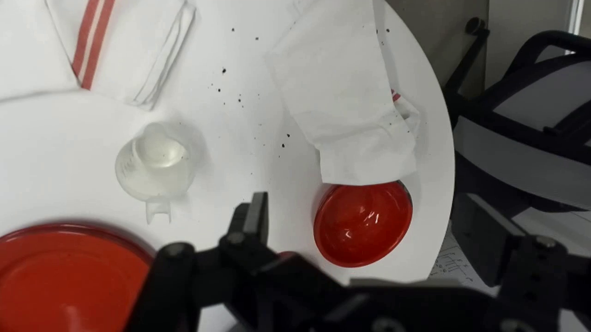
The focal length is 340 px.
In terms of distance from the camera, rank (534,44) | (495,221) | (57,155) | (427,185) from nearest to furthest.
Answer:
(495,221), (57,155), (427,185), (534,44)

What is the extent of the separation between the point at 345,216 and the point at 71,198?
0.394 metres

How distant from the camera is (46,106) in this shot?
393 millimetres

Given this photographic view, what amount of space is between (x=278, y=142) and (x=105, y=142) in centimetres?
22.2

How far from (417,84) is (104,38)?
41.9 cm

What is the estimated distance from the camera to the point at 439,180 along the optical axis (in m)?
0.599

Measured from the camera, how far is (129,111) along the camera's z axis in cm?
42.0

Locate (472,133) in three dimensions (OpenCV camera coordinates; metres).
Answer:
(0.387, -0.072, 0.745)

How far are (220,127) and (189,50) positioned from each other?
10.3 cm

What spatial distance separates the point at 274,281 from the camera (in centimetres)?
9.0

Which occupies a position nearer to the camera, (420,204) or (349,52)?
(349,52)

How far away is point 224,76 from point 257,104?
2.23 inches

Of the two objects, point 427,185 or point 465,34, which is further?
point 465,34

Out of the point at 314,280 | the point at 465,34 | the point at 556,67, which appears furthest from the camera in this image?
the point at 465,34

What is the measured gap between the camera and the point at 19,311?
0.470m

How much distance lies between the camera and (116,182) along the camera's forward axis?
449mm

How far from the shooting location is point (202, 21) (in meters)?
0.406

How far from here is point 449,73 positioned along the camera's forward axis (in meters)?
1.368

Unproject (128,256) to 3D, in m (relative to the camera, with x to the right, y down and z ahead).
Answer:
(-0.227, 0.122, 0.461)

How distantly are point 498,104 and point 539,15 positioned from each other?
573 mm

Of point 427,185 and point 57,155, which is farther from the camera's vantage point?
point 427,185

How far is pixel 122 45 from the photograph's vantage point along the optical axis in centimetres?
38.6

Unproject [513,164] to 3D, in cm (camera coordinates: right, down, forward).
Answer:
(41.6, -0.4, 65.0)
